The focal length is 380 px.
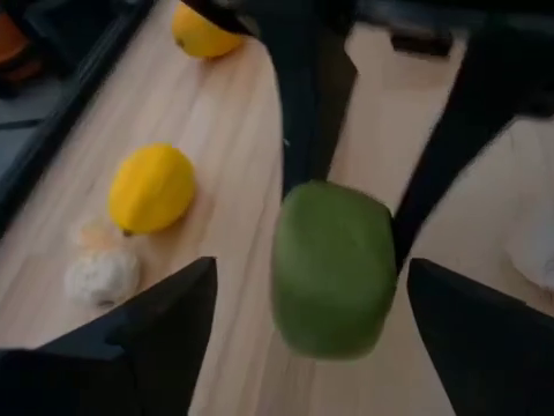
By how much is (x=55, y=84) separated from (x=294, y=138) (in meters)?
2.686

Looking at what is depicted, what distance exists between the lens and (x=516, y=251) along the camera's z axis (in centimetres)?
16.1

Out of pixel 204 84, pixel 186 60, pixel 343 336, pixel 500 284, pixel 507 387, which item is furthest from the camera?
pixel 186 60

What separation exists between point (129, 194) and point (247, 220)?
0.240 ft

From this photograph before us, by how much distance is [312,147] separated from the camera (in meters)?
0.122

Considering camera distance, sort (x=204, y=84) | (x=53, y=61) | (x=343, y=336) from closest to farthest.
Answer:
(x=343, y=336) → (x=204, y=84) → (x=53, y=61)

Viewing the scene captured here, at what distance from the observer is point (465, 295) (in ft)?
0.255

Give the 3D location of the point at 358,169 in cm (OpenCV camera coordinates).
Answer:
(5.2, -2.5, 23.8)

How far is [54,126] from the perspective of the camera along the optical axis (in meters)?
0.358

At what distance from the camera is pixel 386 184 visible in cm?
22.6

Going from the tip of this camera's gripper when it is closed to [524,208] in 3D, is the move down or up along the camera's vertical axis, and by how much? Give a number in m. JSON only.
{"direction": "up", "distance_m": 0.020}

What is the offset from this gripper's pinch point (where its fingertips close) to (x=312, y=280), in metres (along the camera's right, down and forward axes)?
(-0.003, -0.001, -0.009)

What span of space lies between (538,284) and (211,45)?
31.1 cm

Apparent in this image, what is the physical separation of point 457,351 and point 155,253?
20.8 cm

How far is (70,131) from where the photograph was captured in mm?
369

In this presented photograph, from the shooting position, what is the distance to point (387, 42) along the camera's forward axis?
0.302m

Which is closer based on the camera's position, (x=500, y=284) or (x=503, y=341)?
(x=503, y=341)

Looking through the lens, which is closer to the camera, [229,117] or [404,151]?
[404,151]

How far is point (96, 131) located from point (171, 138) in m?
0.094

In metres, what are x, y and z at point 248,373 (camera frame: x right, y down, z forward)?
(-0.014, 0.083, 0.186)

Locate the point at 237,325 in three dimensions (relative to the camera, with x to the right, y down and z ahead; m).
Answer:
(-0.022, 0.064, 0.204)

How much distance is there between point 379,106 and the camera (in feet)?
0.865

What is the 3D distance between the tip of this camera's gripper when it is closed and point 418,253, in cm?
10.6

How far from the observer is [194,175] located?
0.924 ft

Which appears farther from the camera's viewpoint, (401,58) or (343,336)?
(401,58)

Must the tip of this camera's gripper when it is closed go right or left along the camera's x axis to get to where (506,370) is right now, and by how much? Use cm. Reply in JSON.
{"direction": "right", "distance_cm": 2.9}

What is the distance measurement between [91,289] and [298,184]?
0.487 ft
